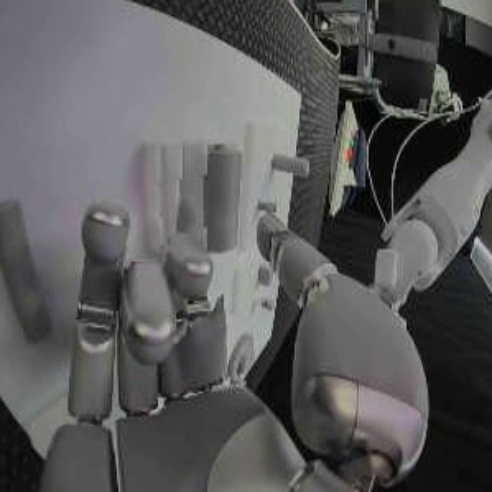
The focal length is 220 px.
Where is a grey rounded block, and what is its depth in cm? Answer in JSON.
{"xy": [224, 163], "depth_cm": 14.0}
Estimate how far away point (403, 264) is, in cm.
27.3
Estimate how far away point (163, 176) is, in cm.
13.2
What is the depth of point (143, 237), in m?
0.13
